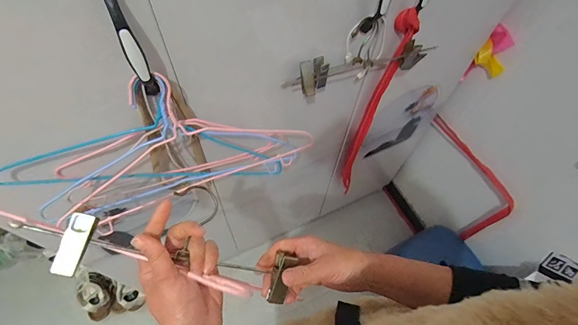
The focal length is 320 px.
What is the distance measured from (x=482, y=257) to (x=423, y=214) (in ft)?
1.068

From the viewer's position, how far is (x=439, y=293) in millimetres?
385

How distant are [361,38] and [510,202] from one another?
75.8 centimetres

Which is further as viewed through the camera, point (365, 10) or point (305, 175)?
point (305, 175)

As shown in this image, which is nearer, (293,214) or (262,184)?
(262,184)

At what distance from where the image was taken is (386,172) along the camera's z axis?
1509 millimetres

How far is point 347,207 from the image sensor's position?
1.545 meters

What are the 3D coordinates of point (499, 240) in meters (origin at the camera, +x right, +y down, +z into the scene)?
(0.704, 0.263, 1.072)

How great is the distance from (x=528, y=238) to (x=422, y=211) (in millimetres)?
463

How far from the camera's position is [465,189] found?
1.239 metres

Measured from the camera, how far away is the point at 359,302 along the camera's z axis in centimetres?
46.6

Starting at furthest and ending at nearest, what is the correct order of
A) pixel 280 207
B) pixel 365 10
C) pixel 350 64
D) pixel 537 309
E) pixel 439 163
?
1. pixel 439 163
2. pixel 280 207
3. pixel 350 64
4. pixel 365 10
5. pixel 537 309

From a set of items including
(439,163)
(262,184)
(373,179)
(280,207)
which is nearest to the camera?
(262,184)

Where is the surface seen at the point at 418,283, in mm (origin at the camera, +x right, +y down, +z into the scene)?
(157, 147, 388)

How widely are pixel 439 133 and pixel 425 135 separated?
0.058m

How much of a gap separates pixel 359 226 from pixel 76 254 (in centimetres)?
138.0

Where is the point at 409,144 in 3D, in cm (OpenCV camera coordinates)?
(48.9, -7.2, 130.0)

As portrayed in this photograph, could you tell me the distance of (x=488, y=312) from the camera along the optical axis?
20.5 centimetres

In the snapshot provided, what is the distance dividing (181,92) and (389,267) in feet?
1.325

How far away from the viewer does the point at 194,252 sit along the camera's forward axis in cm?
35.0

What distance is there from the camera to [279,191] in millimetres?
1028

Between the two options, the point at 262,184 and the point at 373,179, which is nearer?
the point at 262,184

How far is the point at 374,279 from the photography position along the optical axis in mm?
390
